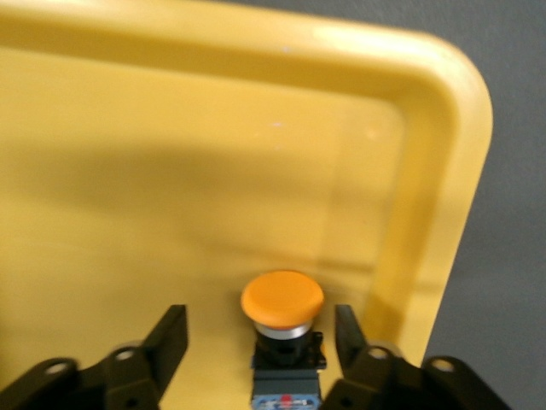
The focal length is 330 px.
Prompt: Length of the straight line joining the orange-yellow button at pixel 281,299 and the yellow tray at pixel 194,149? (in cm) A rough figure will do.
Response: 8 cm.

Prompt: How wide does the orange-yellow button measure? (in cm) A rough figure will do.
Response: 4 cm.

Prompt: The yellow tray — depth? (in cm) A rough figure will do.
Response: 16 cm.

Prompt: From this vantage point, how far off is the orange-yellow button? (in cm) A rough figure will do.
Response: 15 cm.

